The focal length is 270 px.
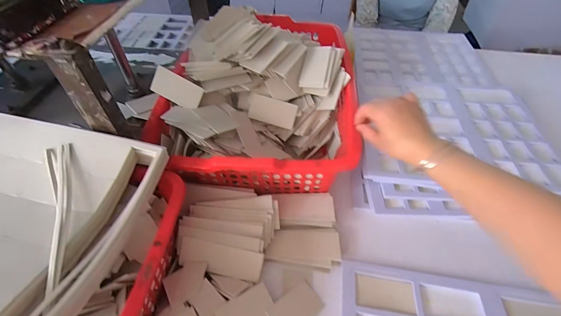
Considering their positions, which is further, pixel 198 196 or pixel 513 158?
pixel 513 158

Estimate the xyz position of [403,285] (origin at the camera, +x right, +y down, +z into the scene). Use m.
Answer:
(0.218, 0.224, 0.484)

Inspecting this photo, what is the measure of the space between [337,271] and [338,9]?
197.0 centimetres

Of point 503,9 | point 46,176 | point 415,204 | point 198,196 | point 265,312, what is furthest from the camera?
point 503,9

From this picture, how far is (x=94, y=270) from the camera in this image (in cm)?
31.9

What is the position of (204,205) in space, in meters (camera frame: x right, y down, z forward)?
(-0.137, 0.086, 0.495)

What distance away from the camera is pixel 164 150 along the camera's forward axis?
0.42 metres

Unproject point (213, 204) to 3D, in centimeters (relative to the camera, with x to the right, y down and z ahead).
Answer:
(-12.0, 8.3, 49.8)

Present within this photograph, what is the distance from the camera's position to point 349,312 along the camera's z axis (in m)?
0.45

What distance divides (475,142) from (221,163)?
56.9 cm

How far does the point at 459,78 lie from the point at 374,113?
67.2cm

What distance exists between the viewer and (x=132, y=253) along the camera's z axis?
0.39 metres

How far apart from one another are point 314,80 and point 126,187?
0.41m

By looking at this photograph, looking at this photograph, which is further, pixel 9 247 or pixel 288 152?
pixel 288 152

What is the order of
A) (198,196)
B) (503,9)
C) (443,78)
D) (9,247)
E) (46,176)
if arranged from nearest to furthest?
(9,247), (46,176), (198,196), (443,78), (503,9)

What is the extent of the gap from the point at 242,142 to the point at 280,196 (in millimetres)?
132

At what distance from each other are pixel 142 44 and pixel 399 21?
1.04 metres

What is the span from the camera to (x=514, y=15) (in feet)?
4.55

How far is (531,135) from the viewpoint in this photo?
25.06 inches

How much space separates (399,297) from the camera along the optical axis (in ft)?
1.56

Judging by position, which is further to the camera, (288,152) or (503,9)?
(503,9)

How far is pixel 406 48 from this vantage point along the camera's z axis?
1.01m

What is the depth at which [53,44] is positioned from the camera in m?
0.33
